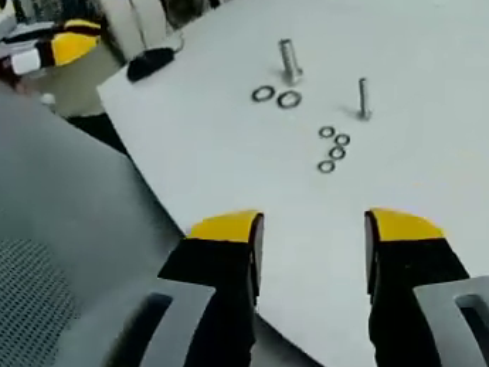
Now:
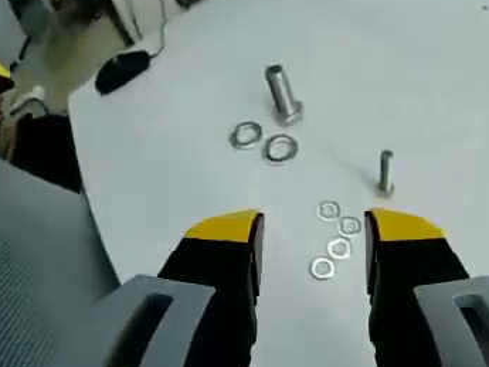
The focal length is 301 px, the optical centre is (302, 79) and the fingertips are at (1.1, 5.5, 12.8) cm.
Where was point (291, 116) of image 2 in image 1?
[296, 78]
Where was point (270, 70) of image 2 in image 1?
[281, 42]
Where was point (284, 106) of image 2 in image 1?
[291, 70]
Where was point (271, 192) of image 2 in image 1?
[281, 130]
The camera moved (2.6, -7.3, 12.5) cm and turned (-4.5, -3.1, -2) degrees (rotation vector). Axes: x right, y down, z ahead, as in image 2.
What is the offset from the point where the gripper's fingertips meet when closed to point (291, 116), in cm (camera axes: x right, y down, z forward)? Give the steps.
Match in image 1: (296, 78)
Lens distortion: small
Corrected for the turn = (296, 78) rotated by (4.5, 3.1, 2) degrees = (313, 54)
Shift in y = 54 - 116 = -62 px
Pixels from centre = 54 - 79 = -25 px
Depth = (focal length * move down - pixels from centre * move ahead) / shift = (301 * (-7.3) - (-25) * 12.5) / (-62) = (-2197.3 - (-312.5)) / (-62) = -1884.8 / (-62) = 30.4 cm
Right of the camera ≈ -1.1 cm
Down from the camera ≈ 3.9 cm
From the fingertips = (right, down, depth) - fingertips = (-1.1, 3.9, 30.4) - (1.1, 5.5, 12.8) = (-2.2, -1.6, 17.6) cm
Between the fingers? no
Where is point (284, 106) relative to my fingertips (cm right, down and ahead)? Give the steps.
Match in image 1: (291, 70)
Lens distortion: small
Corrected for the turn = (291, 70) rotated by (4.5, 3.1, 2) degrees = (308, 46)
Shift in y = 46 - 106 = -60 px
Pixels from centre = 46 - 79 = -33 px
Depth = (focal length * move down - pixels from centre * move ahead) / shift = (301 * (-7.3) - (-33) * 12.5) / (-60) = (-2197.3 - (-412.5)) / (-60) = -1784.8 / (-60) = 29.7 cm
Right of the camera = (x - centre x) * depth / focal length = (284 - 302) * 29.7 / 301 = -1.8 cm
Down from the camera = (y - centre y) * depth / focal length = (106 - 79) * 29.7 / 301 = 2.7 cm
From the fingertips = (right, down, depth) - fingertips = (-1.8, 2.7, 29.7) - (1.1, 5.5, 12.8) = (-2.9, -2.8, 16.9) cm
Between the fingers? no
